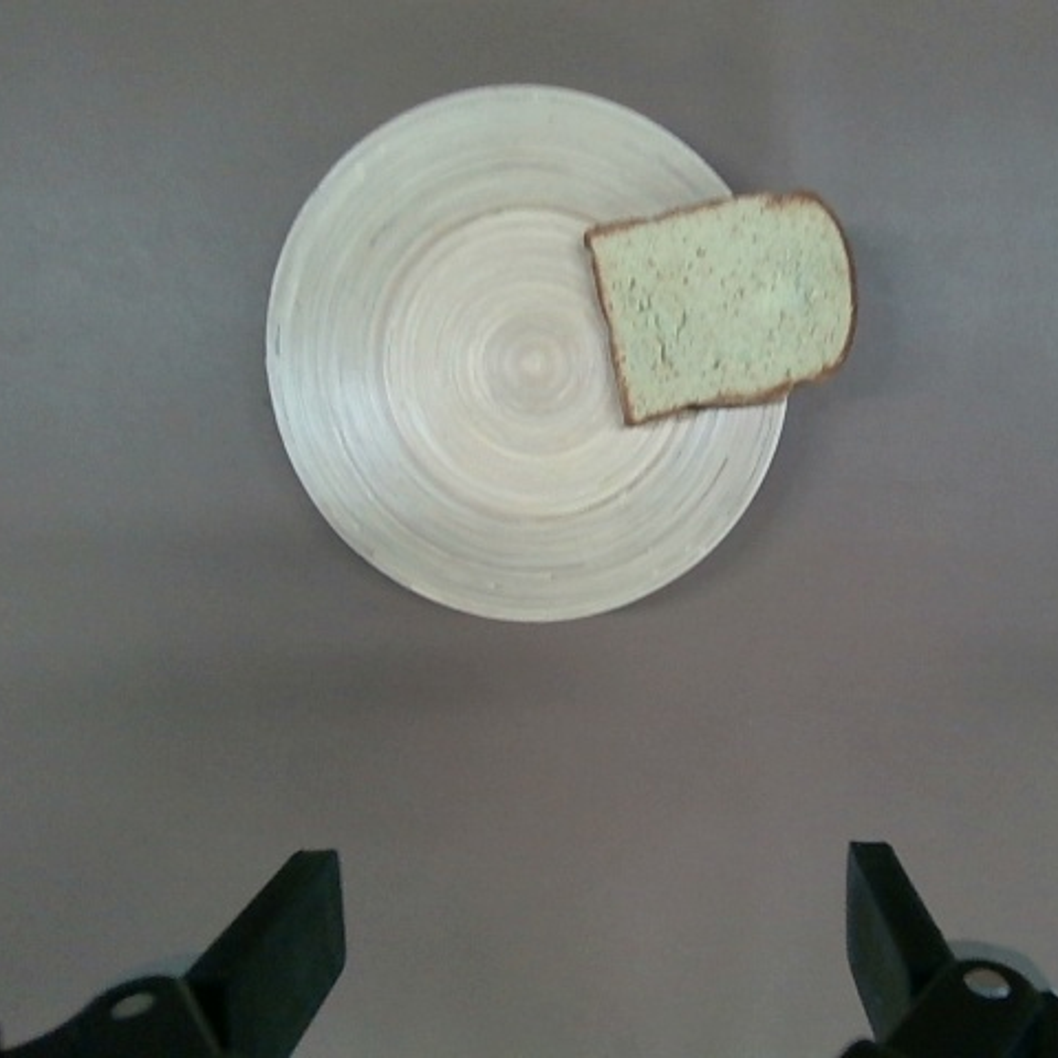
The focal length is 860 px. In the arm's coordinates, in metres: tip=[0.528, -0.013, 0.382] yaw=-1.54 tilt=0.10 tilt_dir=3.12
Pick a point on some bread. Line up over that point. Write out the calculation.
Bread: pixel (726, 296)
Spot straight below the gripper: (638, 528)
Gap right in the image ≈ 0.052 m
Gap up in the image ≈ 0.132 m
Image right, in the arm's axes = (cos(yaw), sin(yaw)) = (cos(-1.54), sin(-1.54)) = (0.031, -1.000)
Image up, in the arm's axes = (-sin(yaw), cos(yaw)) = (1.000, 0.031)
Move = gap right × image right + gap up × image up = 0.052 × (0.031, -1.000) + 0.132 × (1.000, 0.031) = (0.134, -0.048) m
New position = tip + move = (0.528, -0.013) + (0.134, -0.048) = (0.662, -0.061) m
Length of the move = √(0.134² + (-0.048)²) = 0.142 m
Lined up to begin with (within 0.02 m)? 0.142 ≥ 0.02, so no
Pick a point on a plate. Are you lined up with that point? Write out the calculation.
Plate: pixel (441, 384)
Spot straight below the gripper: (638, 528)
Gap right in the image ≈ -0.117 m
Gap up in the image ≈ 0.089 m
Image right, in the arm's axes = (cos(yaw), sin(yaw)) = (cos(-1.54), sin(-1.54)) = (0.031, -1.000)
Image up, in the arm's axes = (-sin(yaw), cos(yaw)) = (1.000, 0.031)
Move = gap right × image right + gap up × image up = -0.117 × (0.031, -1.000) + 0.089 × (1.000, 0.031) = (0.085, 0.120) m
New position = tip + move = (0.528, -0.013) + (0.085, 0.120) = (0.613, 0.107) m
Length of the move = √(0.085² + 0.120²) = 0.147 m
Lined up (within 0.02 m)? 0.147 ≥ 0.02, so no
